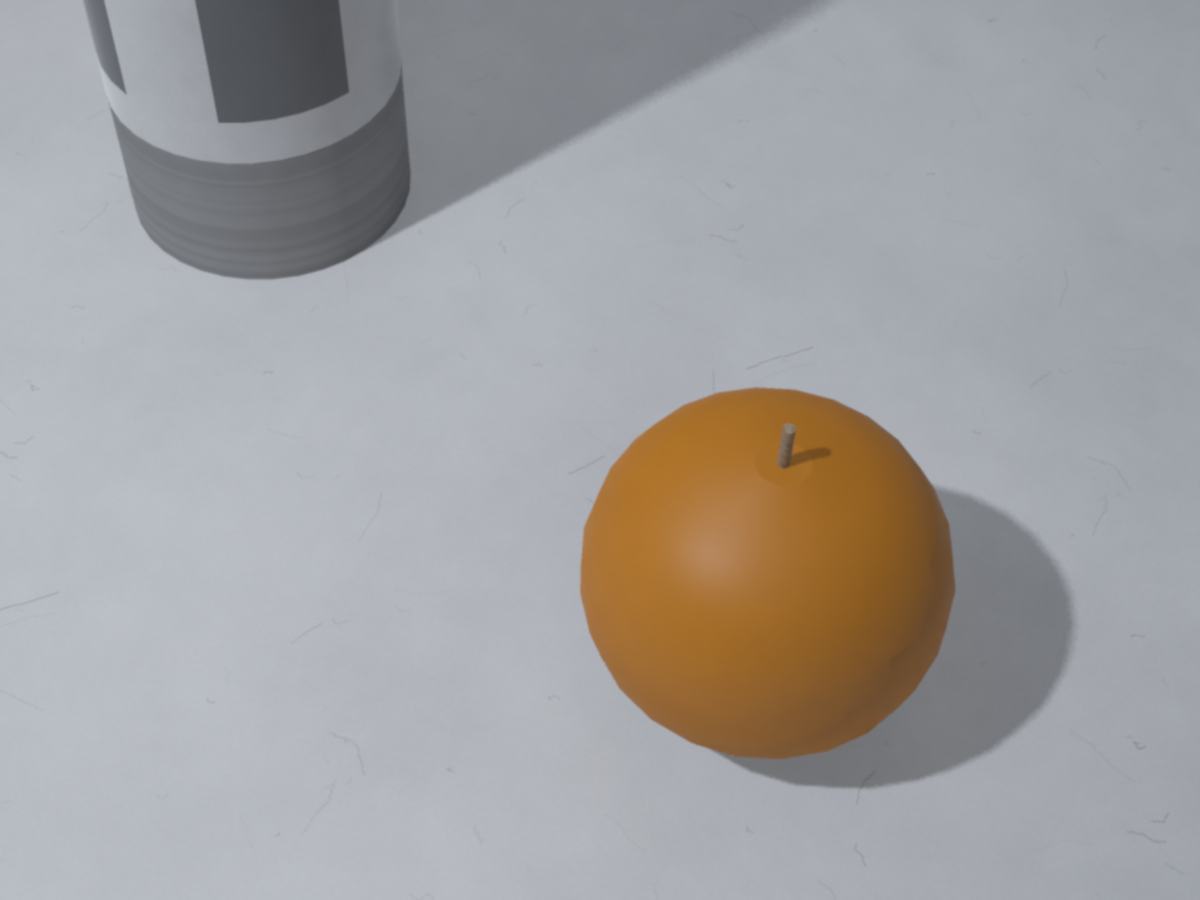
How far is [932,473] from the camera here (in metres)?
0.413

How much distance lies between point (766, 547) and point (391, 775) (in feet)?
0.327

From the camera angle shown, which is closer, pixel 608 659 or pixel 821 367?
pixel 608 659

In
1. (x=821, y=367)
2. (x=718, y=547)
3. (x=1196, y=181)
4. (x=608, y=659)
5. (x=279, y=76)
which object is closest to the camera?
(x=718, y=547)

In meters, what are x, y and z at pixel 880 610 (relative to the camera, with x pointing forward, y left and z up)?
(0.317, -0.052, -0.030)

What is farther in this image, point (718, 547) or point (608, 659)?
point (608, 659)

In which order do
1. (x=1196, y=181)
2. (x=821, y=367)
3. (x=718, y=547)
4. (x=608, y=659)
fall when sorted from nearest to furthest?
(x=718, y=547) → (x=608, y=659) → (x=821, y=367) → (x=1196, y=181)

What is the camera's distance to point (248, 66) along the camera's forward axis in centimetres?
39.8

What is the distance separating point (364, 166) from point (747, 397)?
0.147 m

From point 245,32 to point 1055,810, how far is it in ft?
0.812

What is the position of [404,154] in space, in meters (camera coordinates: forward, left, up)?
(0.461, 0.053, 0.080)

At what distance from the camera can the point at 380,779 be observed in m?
0.357

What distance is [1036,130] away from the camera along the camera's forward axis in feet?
1.628

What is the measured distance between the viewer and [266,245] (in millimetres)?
441

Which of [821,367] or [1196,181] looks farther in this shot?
[1196,181]

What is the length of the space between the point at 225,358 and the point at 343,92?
73mm

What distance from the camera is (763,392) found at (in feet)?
1.124

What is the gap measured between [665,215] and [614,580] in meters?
0.168

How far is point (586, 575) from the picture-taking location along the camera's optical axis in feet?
1.118

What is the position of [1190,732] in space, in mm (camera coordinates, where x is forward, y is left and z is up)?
(369, -128, -61)

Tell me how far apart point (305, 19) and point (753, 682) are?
18.9 centimetres

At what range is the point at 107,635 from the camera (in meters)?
0.378

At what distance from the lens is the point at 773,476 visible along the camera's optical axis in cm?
32.1
